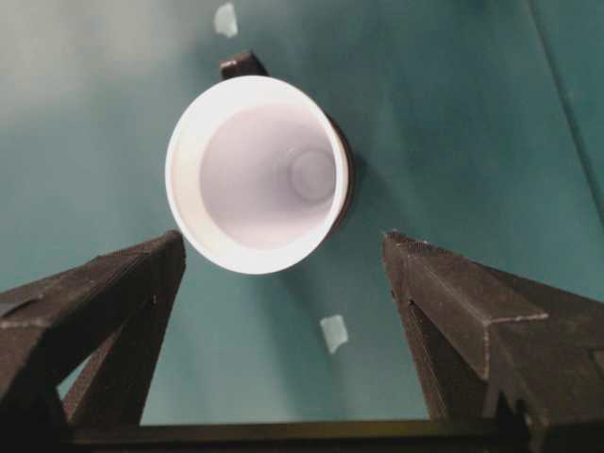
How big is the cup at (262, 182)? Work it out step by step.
True size ≈ 8.0 cm
Endpoints: (188, 108), (321, 242)
Apparent size = sqrt((321 - 188)^2 + (242 - 108)^2) = 189 px
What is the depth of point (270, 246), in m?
0.28
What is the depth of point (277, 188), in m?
0.32
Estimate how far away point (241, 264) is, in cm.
25.8
